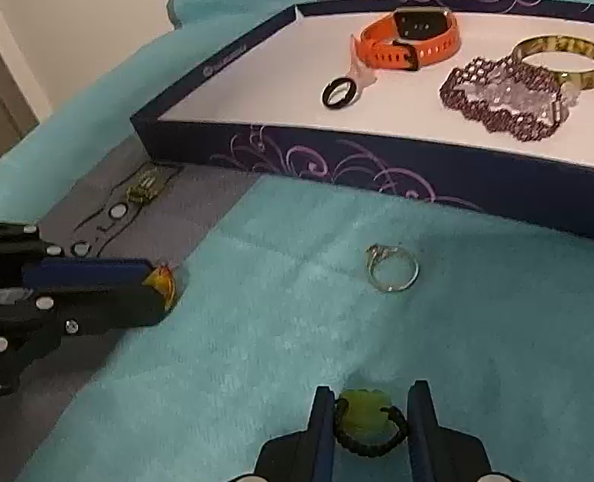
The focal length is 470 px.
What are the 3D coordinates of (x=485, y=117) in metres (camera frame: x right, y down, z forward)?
(0.089, -0.062, 0.208)

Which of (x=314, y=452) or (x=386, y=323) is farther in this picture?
(x=386, y=323)

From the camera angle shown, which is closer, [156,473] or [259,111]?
[156,473]

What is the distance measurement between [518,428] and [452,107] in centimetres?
17.1

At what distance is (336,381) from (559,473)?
0.073 m

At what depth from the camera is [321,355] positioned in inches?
5.93

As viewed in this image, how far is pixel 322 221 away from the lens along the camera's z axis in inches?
7.84

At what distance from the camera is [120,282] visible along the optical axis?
0.194 meters

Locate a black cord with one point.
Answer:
(366, 419)

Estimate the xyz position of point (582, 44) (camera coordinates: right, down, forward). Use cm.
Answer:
(17.0, -12.8, 23.3)

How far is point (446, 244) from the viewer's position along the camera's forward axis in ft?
0.546

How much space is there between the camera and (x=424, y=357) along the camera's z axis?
0.137 meters

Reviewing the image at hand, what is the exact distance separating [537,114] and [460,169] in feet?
0.222

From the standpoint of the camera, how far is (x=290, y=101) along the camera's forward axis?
0.947ft

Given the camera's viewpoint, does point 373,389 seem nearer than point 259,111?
Yes

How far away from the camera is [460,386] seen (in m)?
0.125

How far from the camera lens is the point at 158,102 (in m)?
0.298

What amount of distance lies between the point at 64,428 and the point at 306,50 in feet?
0.992
